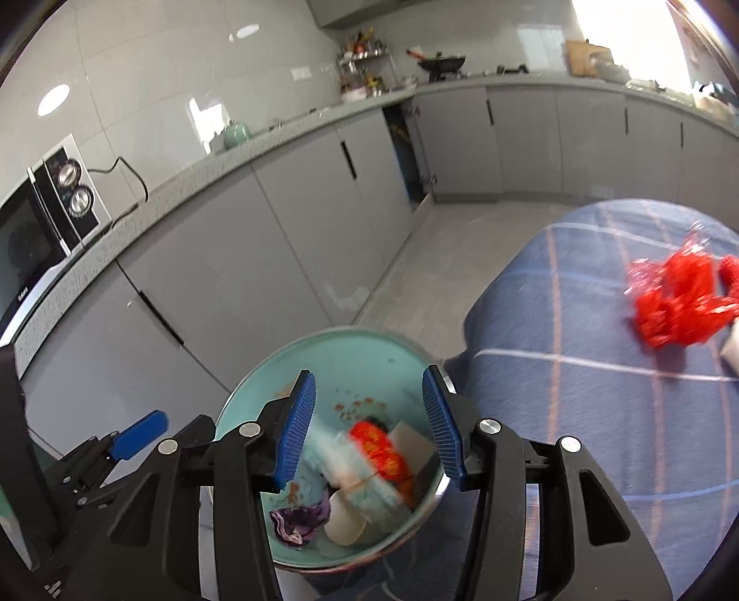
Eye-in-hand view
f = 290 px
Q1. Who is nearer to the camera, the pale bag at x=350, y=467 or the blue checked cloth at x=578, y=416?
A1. The blue checked cloth

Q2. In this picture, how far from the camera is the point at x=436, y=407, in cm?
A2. About 9.7 cm

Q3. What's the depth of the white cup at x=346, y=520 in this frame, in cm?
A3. About 23.6 cm

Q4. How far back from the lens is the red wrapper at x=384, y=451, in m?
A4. About 0.279 m

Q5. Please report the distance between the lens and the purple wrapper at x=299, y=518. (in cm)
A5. About 21.0 cm

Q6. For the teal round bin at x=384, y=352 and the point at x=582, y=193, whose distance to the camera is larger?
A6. The point at x=582, y=193

